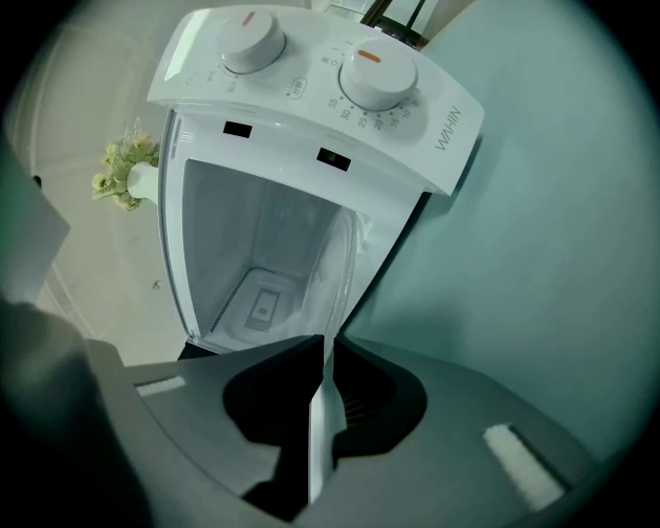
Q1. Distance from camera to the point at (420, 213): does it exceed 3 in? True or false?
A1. true

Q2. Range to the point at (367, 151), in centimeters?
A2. 9.5 cm

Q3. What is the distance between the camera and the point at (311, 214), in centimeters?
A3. 39.1 cm

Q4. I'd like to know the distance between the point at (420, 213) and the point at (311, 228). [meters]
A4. 0.304 m

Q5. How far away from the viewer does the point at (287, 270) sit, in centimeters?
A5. 46.5 cm

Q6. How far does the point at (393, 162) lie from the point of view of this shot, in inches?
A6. 3.7 in

